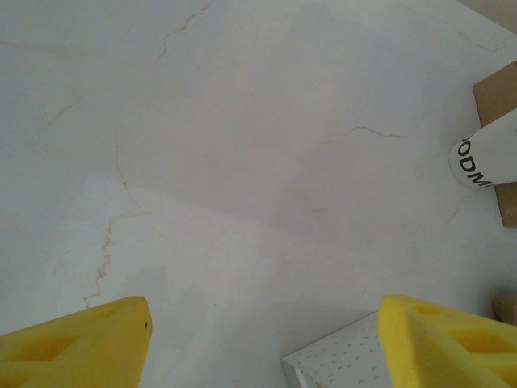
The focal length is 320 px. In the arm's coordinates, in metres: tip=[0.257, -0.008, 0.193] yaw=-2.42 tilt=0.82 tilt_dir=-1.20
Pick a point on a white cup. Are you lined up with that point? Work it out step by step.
White cup: at (483, 159)
Spot straight below the gripper: (187, 300)
Offset right in the picture ≈ 0.309 m
Offset up in the picture ≈ 0.147 m
Picture right, in the arm's axes = (cos(yaw), sin(yaw)) = (cos(-2.42), sin(-2.42)) = (-0.751, -0.661)
Picture up, in the arm's axes = (-sin(yaw), cos(yaw)) = (0.661, -0.751)
Move = offset right × picture right + offset up × picture up = 0.309 × (-0.751, -0.661) + 0.147 × (0.661, -0.751) = (-0.135, -0.315) m
Goal = tip + move = (0.257, -0.008) + (-0.135, -0.315) = (0.122, -0.323) m
Distance to move = √((-0.135)² + (-0.315)²) = 0.343 m
Lined up (within 0.02 m)? 0.343 ≥ 0.02, so no
